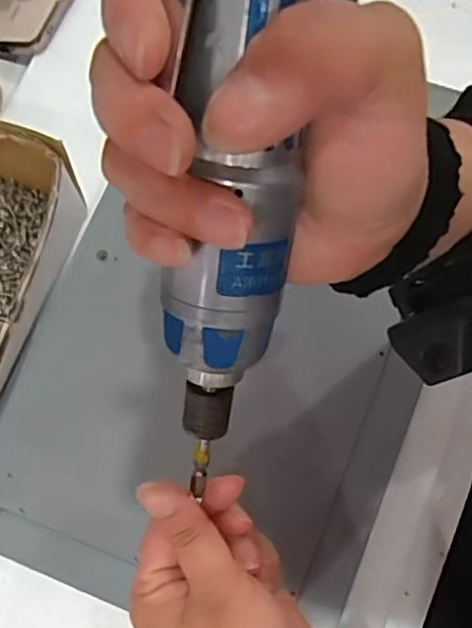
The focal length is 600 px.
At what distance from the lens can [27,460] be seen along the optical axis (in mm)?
380

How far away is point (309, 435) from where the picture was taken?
38.1 cm

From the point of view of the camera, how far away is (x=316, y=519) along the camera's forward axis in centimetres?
36.3

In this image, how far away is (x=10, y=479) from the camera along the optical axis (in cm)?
37.4

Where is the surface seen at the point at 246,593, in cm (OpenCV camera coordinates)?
(0.4, 11.4, 22.8)

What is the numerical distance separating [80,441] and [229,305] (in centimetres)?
23.6

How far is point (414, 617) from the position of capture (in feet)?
1.181

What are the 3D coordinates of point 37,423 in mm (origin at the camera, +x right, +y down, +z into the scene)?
(-132, 75, 389)

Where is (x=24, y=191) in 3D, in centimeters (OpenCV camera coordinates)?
(-15.3, -8.1, 45.4)

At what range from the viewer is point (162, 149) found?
0.158 meters

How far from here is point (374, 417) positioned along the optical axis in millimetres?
381

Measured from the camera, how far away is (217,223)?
0.558 ft

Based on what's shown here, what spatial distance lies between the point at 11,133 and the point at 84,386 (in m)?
0.172

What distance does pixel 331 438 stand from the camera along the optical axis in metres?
0.380
